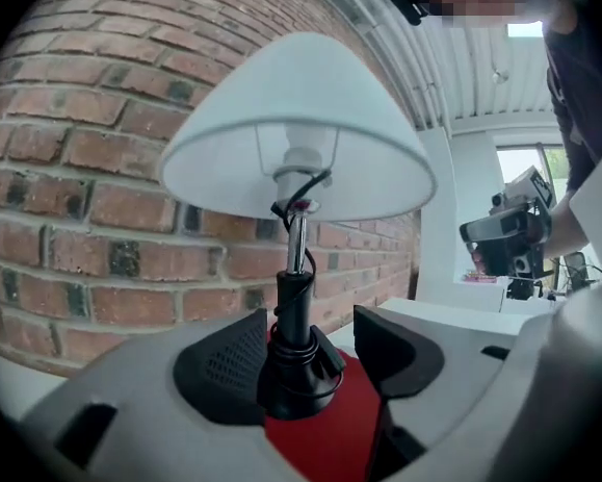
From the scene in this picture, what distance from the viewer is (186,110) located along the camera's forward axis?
15.4 centimetres

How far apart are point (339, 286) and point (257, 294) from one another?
230 mm

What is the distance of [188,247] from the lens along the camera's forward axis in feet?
0.599

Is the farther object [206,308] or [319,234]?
[319,234]

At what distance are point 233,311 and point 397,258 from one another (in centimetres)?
80.2

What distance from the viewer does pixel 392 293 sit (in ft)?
2.362

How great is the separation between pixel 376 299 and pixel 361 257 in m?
0.244

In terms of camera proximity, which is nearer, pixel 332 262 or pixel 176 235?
pixel 176 235

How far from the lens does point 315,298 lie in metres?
0.342

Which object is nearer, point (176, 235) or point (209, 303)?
point (176, 235)

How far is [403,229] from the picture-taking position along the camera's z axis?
816 mm

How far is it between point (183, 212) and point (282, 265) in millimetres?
176

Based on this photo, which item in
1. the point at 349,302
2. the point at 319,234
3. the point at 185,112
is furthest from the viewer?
the point at 349,302

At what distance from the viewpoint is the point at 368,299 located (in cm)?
52.3

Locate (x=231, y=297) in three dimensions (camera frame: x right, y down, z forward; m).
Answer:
(-0.104, 0.085, 0.221)

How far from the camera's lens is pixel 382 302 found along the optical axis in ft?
2.044

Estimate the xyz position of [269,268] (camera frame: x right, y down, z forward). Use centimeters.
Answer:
(-5.3, 4.6, 26.3)

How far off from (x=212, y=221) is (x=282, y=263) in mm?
136

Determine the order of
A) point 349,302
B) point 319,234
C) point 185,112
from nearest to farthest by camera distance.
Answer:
point 185,112 → point 319,234 → point 349,302

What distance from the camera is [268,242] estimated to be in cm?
26.0

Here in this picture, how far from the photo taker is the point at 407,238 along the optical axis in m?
0.874

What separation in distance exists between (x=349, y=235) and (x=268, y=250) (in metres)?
0.247

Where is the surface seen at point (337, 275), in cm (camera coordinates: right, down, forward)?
(9.2, 8.8, 38.9)
